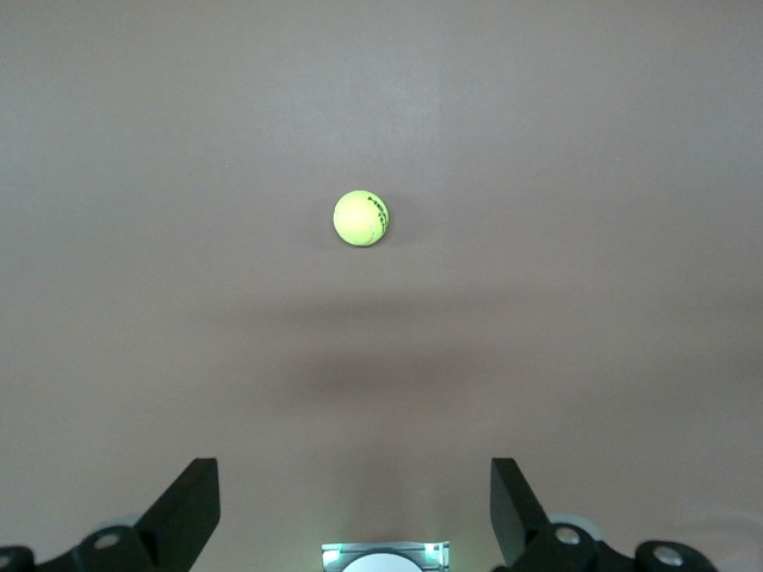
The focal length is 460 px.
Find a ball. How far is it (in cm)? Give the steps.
Location: (360, 219)
Edge pixels: (361, 190), (361, 247)
Span in the image = 247 − 190 = 57 px
True span ≈ 6.7 cm
Distance from the camera = focal length × true span / span in the image = 460 × 6.7 / 57 = 54.1 cm
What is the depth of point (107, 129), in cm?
56.0
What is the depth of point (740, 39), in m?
0.540
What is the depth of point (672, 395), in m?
0.639
